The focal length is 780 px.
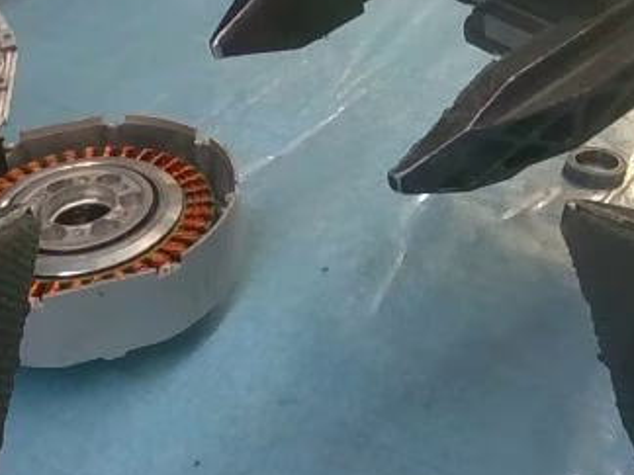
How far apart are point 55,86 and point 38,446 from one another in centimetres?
21.3

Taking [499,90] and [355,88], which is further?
[355,88]

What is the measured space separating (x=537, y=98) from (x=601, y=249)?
0.079 meters

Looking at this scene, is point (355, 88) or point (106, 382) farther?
point (355, 88)

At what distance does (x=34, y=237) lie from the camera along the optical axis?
95mm

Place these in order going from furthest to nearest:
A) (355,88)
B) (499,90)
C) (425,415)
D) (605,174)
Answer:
(355,88), (605,174), (425,415), (499,90)

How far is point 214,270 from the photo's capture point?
205 mm

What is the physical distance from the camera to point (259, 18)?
0.199m

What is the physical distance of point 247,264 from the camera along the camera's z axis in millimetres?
238

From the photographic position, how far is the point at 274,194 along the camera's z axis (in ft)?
0.896

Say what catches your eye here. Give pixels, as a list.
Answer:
- small metal ring (595, 167)

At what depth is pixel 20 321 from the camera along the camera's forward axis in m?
0.094

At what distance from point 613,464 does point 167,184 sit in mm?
133

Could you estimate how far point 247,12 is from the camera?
19.6cm

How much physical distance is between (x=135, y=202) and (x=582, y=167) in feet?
0.517

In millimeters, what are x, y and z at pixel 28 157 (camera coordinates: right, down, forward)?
(-94, -26, 240)

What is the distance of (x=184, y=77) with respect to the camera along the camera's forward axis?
1.170ft

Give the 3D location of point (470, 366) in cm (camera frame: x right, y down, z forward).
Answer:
(3.9, 3.3, 20.8)
